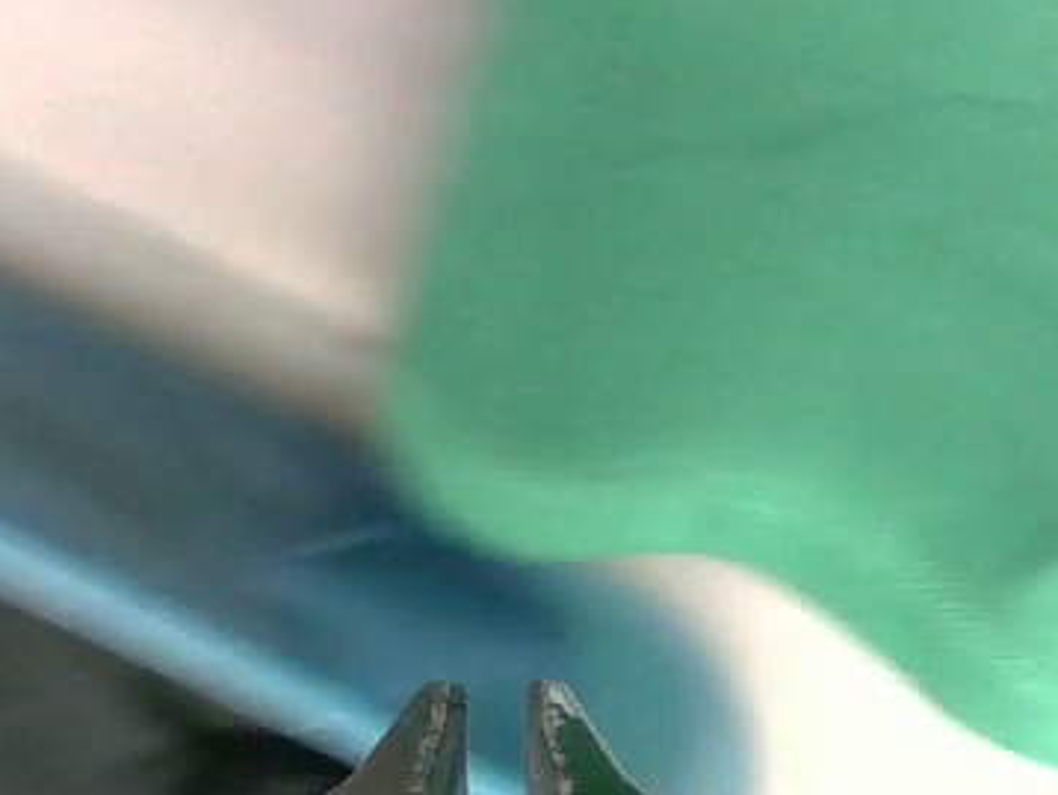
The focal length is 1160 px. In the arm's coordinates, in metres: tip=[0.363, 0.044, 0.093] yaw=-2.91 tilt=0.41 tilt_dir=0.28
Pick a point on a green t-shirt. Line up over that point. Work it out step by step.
Green t-shirt: at (926, 243)
Going straight down, the gripper lands at: (634, 436)
Offset right in the image ≈ 0.033 m
Offset up in the image ≈ 0.034 m
Image right, in the arm's axes = (cos(yaw), sin(yaw)) = (cos(-2.91), sin(-2.91)) = (-0.973, -0.230)
Image up, in the arm's axes = (-sin(yaw), cos(yaw)) = (0.230, -0.973)
Move = offset right × image right + offset up × image up = 0.033 × (-0.973, -0.230) + 0.034 × (0.230, -0.973) = (-0.024, -0.041) m
New position = tip + move = (0.363, 0.044) + (-0.024, -0.041) = (0.339, 0.003) m
Length of the move = √((-0.024)² + (-0.041)²) = 0.048 m
Lined up before the move (within 0.02 m)? 0.048 ≥ 0.02, so no
